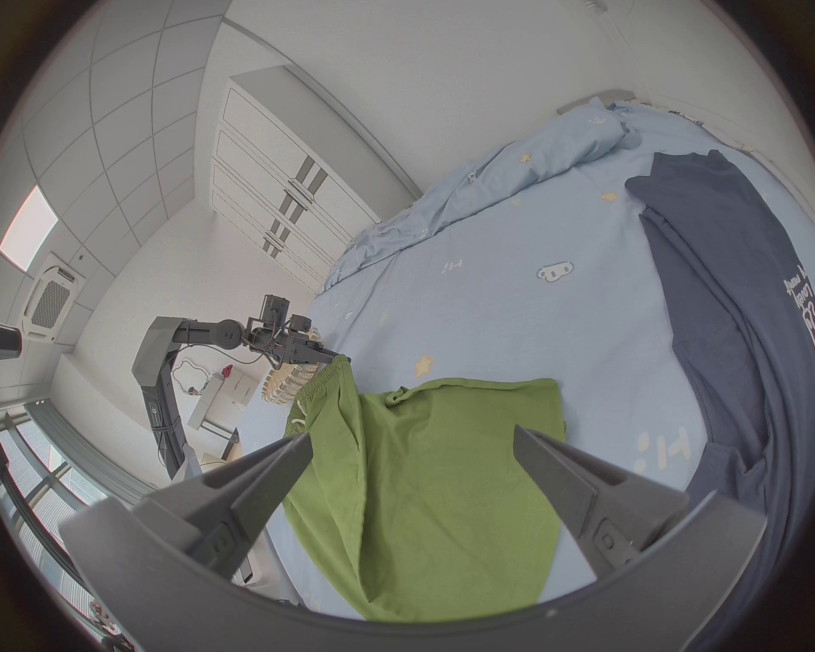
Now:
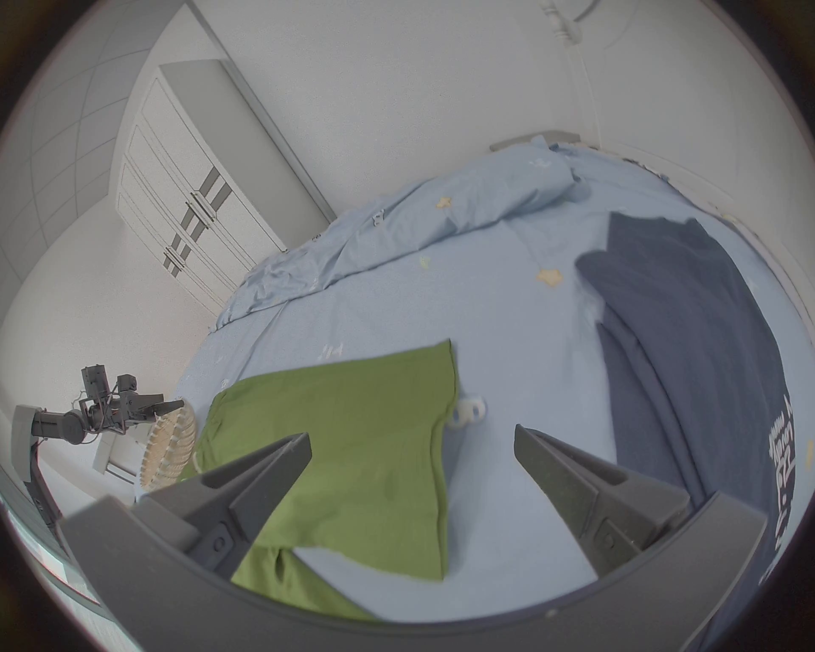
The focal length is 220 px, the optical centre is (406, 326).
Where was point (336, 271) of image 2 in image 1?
[443, 220]
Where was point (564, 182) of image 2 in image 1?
[616, 133]
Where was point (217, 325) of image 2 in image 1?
[325, 287]
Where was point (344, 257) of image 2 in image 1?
[449, 209]
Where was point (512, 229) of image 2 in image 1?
[581, 172]
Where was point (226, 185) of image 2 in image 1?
[321, 170]
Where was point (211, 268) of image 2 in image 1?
[310, 246]
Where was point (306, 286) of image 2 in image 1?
[415, 237]
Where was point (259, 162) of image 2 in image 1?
[346, 149]
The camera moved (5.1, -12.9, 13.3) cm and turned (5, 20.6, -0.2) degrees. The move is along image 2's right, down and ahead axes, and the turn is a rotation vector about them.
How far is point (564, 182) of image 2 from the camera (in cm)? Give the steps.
Same point in image 1: (616, 133)
Lens distortion: too large to triangulate
Depth ≈ 30.2 cm
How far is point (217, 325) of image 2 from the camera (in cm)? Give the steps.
Same point in image 1: (325, 287)
Lens distortion: too large to triangulate
Depth ≈ 92.9 cm
